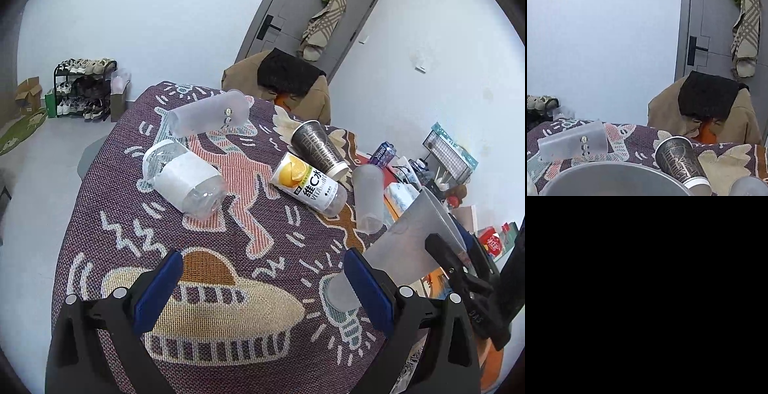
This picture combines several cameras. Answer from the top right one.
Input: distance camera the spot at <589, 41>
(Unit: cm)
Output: about 184.3 centimetres
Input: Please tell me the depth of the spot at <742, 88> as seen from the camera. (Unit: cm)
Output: about 96.9 centimetres
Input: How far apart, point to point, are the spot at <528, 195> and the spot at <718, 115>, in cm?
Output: about 87.5 centimetres
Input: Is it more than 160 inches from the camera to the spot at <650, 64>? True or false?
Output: false
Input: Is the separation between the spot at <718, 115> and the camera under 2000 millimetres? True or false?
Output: true
